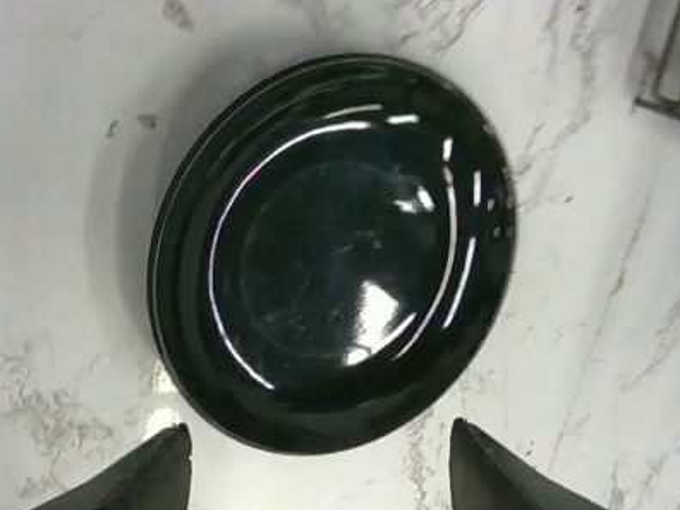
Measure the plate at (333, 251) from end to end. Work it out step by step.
Real span: about 14.7 cm
Endpoints: (238, 439), (424, 67)
Span in the image = sqrt((424 - 238)^2 + (439 - 67)^2) = 416 px
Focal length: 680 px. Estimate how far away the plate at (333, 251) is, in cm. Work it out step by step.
Depth = focal length * real span / span in the image = 680 * 14.7 / 416 = 24.0 cm
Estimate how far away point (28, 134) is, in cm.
20.2
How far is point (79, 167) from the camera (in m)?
0.21
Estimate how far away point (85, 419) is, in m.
0.24
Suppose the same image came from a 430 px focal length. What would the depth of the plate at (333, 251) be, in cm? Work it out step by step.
Depth = focal length * real span / span in the image = 430 * 14.7 / 416 = 15.2 cm
